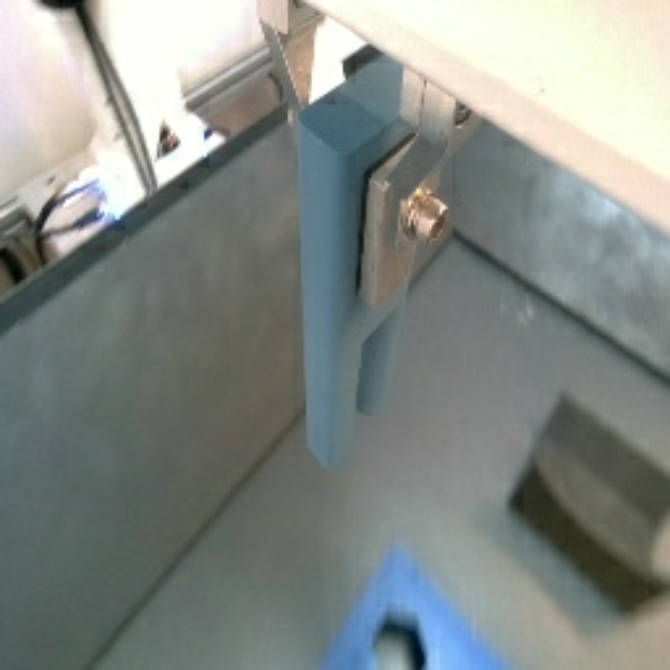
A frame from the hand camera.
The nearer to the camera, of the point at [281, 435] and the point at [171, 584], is the point at [171, 584].
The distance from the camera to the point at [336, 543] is 15.6 inches.
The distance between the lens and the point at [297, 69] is 4.5 inches.
